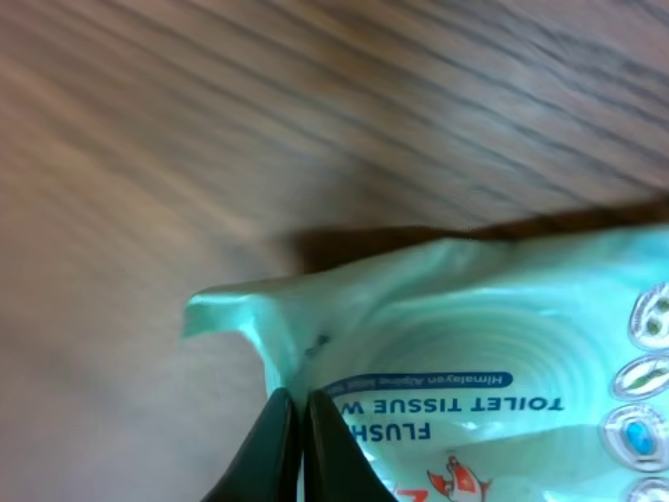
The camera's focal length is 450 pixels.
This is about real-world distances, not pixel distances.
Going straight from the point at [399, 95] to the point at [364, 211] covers 2.9 cm.
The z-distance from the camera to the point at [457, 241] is 11.2 cm.
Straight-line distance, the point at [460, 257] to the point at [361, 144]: 3.6 cm.
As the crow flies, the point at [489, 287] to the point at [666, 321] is 4.0 cm.
